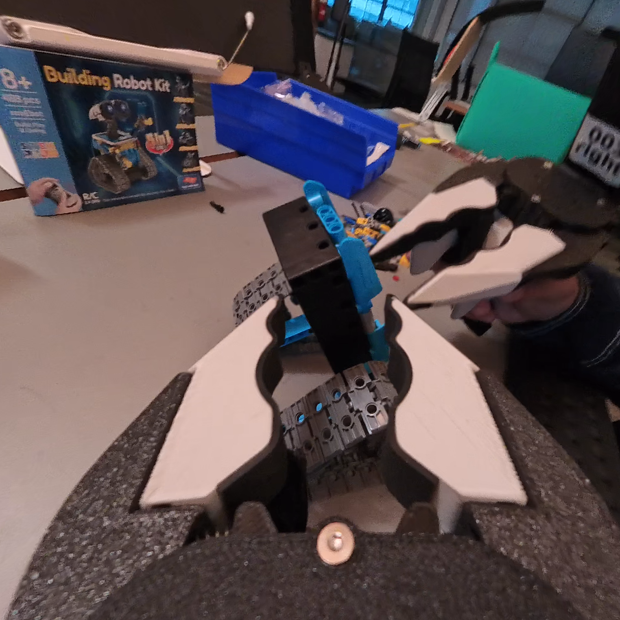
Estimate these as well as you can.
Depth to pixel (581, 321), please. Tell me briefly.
It's roughly 10.9 inches from the lens.
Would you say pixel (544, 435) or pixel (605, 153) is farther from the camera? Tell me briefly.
I think pixel (605, 153).
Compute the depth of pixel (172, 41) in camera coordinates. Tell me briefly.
Around 15.0 inches.
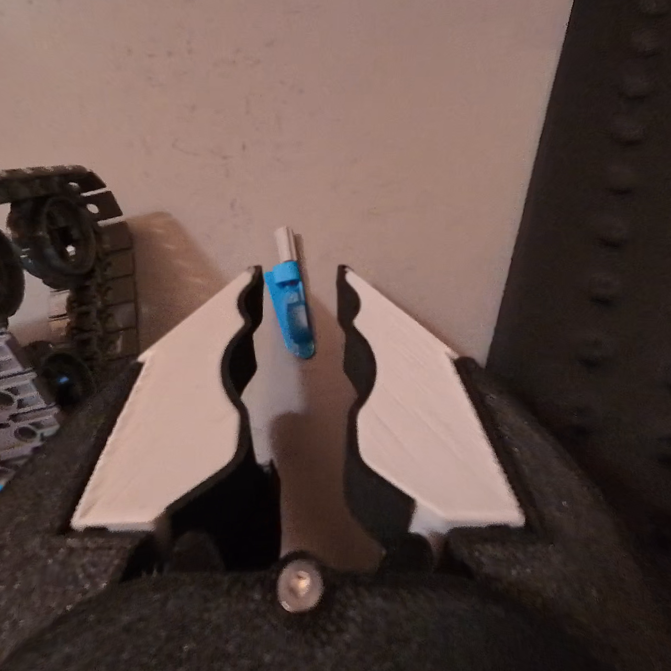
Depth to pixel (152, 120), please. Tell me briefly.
It's roughly 7.8 inches from the lens.
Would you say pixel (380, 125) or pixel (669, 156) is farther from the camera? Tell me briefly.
I think pixel (380, 125).
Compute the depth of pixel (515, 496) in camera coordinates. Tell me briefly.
Around 2.8 inches.
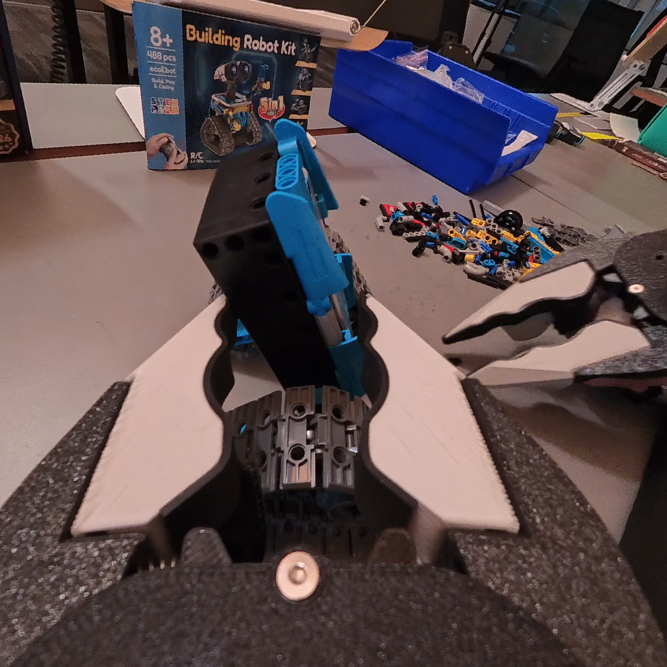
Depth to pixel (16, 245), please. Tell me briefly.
It's roughly 9.6 inches from the lens.
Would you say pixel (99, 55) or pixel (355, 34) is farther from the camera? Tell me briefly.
I think pixel (99, 55).
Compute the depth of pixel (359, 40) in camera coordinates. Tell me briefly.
Around 16.6 inches.
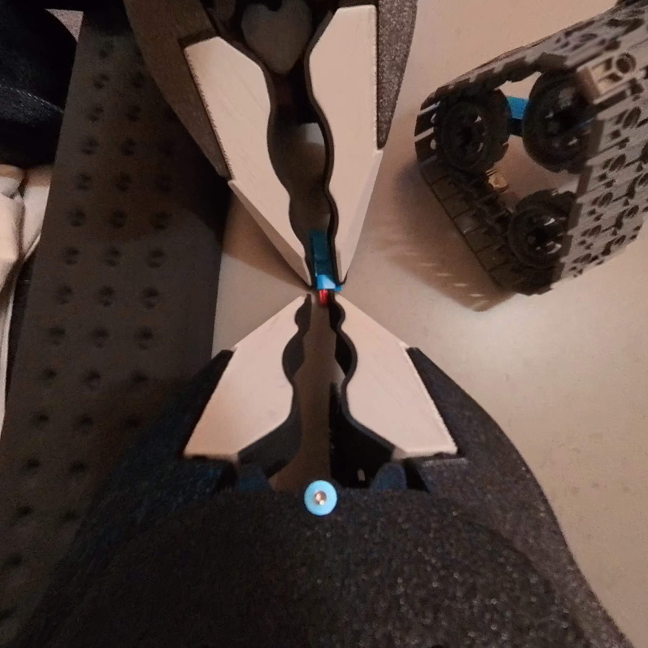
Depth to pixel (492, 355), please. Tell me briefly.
It's roughly 5.8 inches from the lens.
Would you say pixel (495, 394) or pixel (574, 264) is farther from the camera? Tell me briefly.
I think pixel (495, 394).
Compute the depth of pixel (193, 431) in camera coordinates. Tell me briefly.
Around 2.7 inches.
